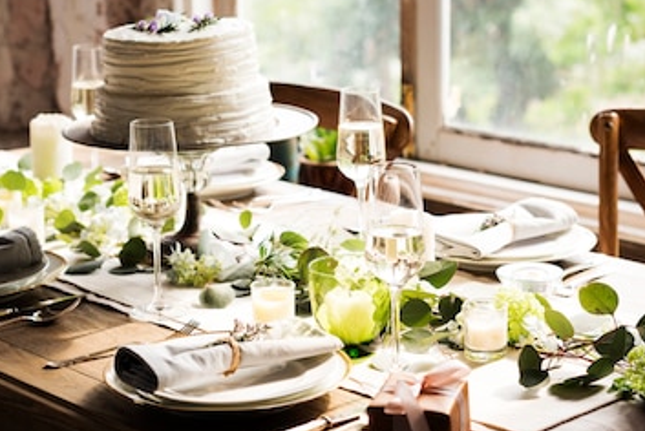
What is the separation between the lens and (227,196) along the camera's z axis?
2326 millimetres

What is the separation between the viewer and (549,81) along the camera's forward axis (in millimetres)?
2893

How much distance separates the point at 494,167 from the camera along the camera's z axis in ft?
9.93

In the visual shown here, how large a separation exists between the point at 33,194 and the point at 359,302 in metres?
0.81

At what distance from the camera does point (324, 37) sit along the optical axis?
3356 mm

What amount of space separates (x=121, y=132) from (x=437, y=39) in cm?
136

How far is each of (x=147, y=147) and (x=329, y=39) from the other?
173 centimetres

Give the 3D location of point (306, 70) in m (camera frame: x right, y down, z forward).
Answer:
(-0.04, -0.36, 3.41)

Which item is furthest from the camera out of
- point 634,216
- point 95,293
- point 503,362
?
point 634,216

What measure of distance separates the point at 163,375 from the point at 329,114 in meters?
1.42

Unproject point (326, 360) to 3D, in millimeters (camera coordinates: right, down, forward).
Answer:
(4, 153, 1462)

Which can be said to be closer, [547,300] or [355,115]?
[547,300]

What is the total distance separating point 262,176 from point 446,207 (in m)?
0.76

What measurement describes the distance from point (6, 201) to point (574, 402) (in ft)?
3.47

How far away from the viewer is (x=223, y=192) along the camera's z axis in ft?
7.58

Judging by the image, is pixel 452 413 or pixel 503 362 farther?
pixel 503 362

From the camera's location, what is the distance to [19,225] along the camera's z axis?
208 cm

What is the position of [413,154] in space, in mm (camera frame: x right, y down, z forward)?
(213, -143, 3207)

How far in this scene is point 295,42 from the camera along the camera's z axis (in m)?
3.43

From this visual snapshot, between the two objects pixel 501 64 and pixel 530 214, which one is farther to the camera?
pixel 501 64

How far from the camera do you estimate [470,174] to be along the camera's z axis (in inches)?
119

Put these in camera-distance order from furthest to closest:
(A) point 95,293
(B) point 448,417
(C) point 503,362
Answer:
(A) point 95,293 > (C) point 503,362 > (B) point 448,417

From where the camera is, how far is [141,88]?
1846 millimetres
